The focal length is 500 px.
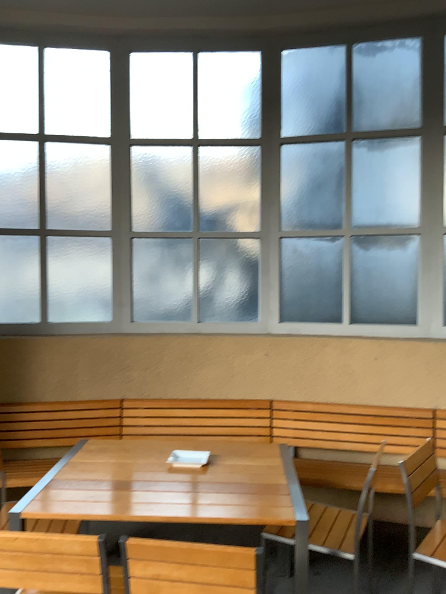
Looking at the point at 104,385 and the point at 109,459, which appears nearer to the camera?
the point at 109,459

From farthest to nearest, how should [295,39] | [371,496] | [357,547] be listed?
[295,39], [371,496], [357,547]

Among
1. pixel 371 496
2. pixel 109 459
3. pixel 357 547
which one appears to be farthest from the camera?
pixel 371 496

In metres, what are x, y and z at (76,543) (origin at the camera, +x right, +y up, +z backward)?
(-0.47, -0.82, -1.61)

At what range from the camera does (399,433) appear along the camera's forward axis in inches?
132

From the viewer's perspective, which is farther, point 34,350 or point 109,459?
point 34,350

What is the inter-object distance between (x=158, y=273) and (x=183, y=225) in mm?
420

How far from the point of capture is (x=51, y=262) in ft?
12.3

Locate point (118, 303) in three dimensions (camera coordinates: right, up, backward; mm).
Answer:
(-784, -102, -3762)

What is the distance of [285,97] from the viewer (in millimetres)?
3750

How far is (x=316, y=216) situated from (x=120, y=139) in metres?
1.57

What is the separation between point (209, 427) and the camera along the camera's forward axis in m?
3.54

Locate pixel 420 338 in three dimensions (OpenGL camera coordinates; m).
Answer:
(1.38, -0.34, -3.46)

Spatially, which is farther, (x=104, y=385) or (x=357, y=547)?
(x=104, y=385)

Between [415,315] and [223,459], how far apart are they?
71.5 inches

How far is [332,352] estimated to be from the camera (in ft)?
11.7

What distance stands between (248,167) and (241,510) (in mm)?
2540

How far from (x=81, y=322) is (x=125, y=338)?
1.19 ft

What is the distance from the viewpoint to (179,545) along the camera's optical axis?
1.56 m

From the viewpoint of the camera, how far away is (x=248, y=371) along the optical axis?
3623mm

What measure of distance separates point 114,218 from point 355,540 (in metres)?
2.65

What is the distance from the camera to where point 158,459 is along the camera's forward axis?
2.56m

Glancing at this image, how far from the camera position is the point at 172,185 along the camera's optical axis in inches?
149
